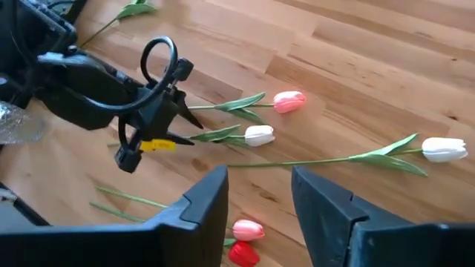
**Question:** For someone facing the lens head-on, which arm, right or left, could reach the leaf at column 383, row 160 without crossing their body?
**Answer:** Left

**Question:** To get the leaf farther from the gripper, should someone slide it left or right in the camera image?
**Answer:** Right

